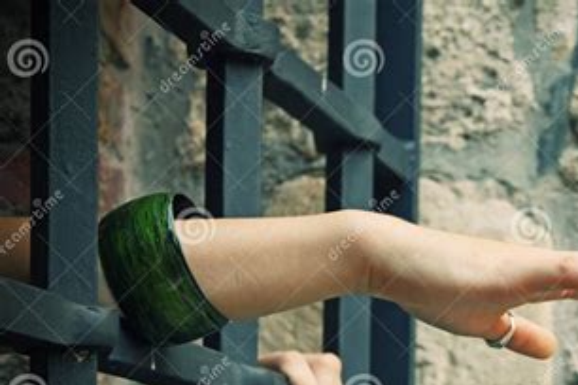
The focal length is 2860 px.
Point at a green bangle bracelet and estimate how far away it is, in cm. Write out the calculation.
Pixel: (155, 270)
Opposite edges: (129, 202), (182, 342)
Apparent size = √((182 − 129)² + (342 − 202)²) = 150 px
Actual size ≈ 7.9 cm
Depth = focal length × actual size / apparent size = 2860 × 7.9 / 150 = 150.6 cm
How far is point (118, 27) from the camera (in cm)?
196.6
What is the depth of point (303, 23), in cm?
200.5
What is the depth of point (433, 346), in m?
1.98
